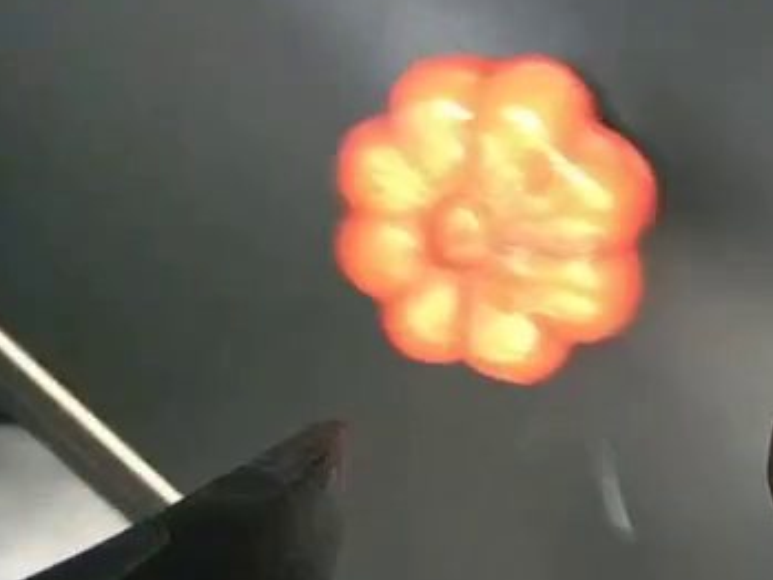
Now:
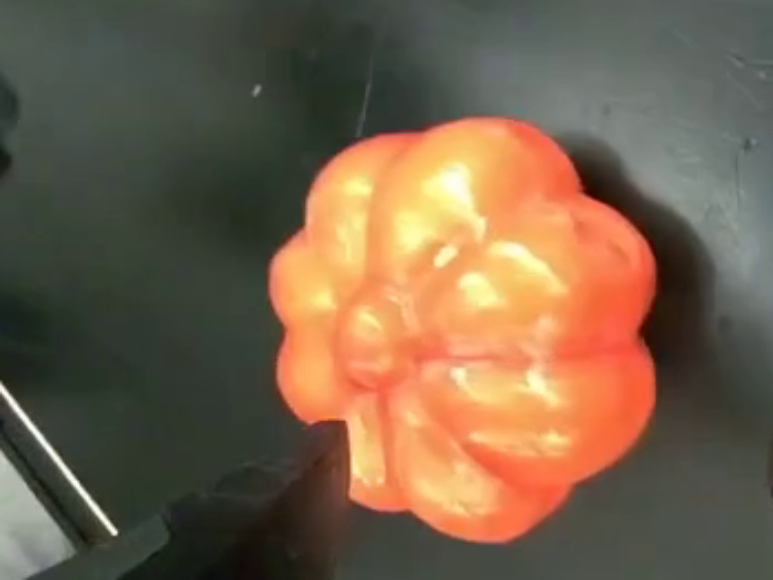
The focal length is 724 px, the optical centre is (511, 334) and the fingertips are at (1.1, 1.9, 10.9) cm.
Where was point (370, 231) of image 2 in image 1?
[461, 144]
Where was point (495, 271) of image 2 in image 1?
[558, 190]
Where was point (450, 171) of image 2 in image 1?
[527, 108]
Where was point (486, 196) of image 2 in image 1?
[557, 131]
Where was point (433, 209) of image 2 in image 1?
[513, 135]
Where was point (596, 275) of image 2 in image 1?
[627, 198]
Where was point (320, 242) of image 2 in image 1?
[408, 143]
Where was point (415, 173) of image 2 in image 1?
[497, 103]
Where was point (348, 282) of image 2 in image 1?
[441, 182]
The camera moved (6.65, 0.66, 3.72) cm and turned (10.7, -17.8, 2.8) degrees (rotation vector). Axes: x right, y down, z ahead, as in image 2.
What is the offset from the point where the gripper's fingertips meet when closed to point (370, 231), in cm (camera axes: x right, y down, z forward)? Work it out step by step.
Match in image 1: (461, 144)
Lens distortion: small
Corrected for the turn = (461, 144) rotated by (-10.7, 17.8, -2.8) degrees = (682, 278)
Shift in x = 682 − 370 = 312 px
Pixels from centre = 682 − 511 = 171 px
Depth = (focal length × move right − pixels from centre × move ahead) ÷ shift = (724 × 6.65 − 171 × 3.72) ÷ 312 = (4814.6 − 636.12) ÷ 312 = 4178.48 ÷ 312 = 13.4 cm
Right of the camera = (x − centre x) × depth ÷ focal length = (370 − 511) × 13.4 ÷ 724 = -2.6 cm
Down from the camera = (y − centre y) × depth ÷ focal length = (231 − 334) × 13.4 ÷ 724 = -1.9 cm
From the fingertips = (right, down, depth) − fingertips = (-2.6, -1.9, 13.4) − (1.1, 1.9, 10.9) = (-3.7, -3.8, 2.5) cm
Between the fingers? no
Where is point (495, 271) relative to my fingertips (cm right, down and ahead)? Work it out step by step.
Match in image 1: (558, 190)
Lens distortion: small
Corrected for the turn = (558, 190) rotated by (-10.7, 17.8, -2.8) degrees = (789, 315)
Shift in x = 789 − 495 = 294 px
Pixels from centre = 789 − 511 = 278 px
Depth = (focal length × move right − pixels from centre × move ahead) ÷ shift = (724 × 6.65 − 278 × 3.72) ÷ 294 = (4814.6 − 1034.16) ÷ 294 = 3780.44 ÷ 294 = 12.9 cm
Right of the camera = (x − centre x) × depth ÷ focal length = (495 − 511) × 12.9 ÷ 724 = -0.3 cm
Down from the camera = (y − centre y) × depth ÷ focal length = (271 − 334) × 12.9 ÷ 724 = -1.1 cm
From the fingertips = (right, down, depth) − fingertips = (-0.3, -1.1, 12.9) − (1.1, 1.9, 10.9) = (-1.4, -3.0, 2.0) cm
Between the fingers? no
